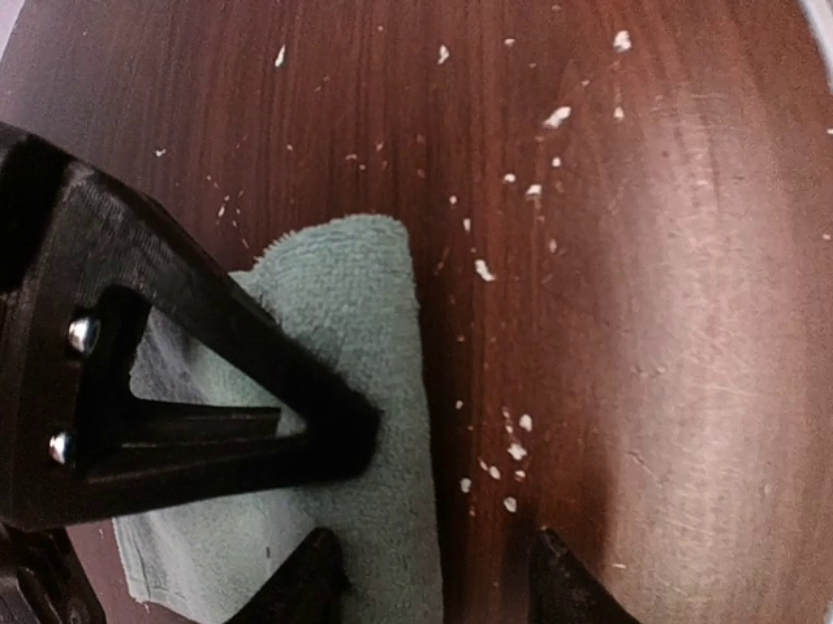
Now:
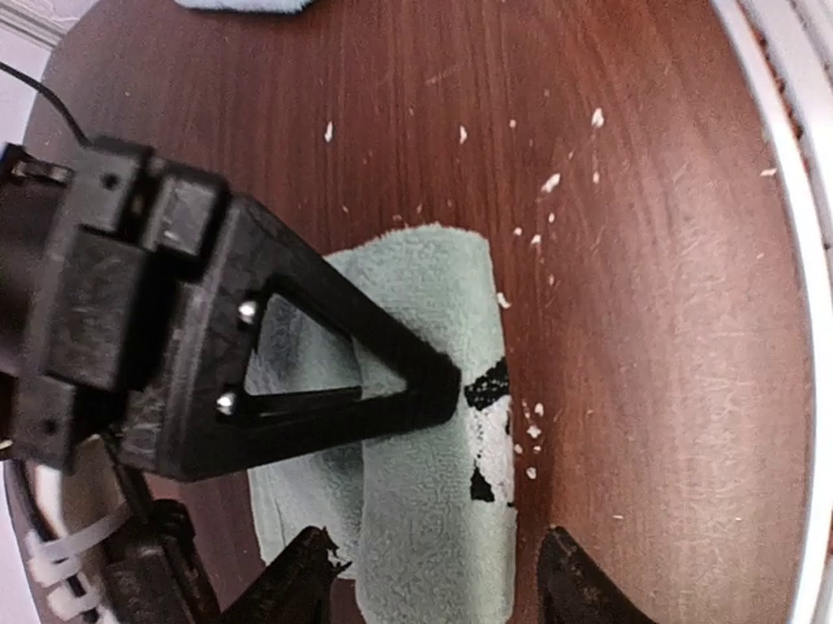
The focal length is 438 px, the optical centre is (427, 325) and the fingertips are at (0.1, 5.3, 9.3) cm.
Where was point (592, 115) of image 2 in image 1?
[615, 36]
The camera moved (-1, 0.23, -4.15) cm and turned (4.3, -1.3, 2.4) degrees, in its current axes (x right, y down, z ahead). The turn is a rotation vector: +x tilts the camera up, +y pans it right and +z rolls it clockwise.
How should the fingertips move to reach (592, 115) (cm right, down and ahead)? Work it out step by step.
Same point in image 1: (615, 36)
Lens distortion: too large to triangulate
Estimated depth ≈ 14.5 cm
Right of the camera ≈ 6.3 cm
Down from the camera ≈ -8.0 cm
Offset = (right, down, depth) − fingertips = (6.3, -8.0, 14.5) − (0.1, 5.3, 9.3) = (6.2, -13.3, 5.2) cm
Between the fingers? no
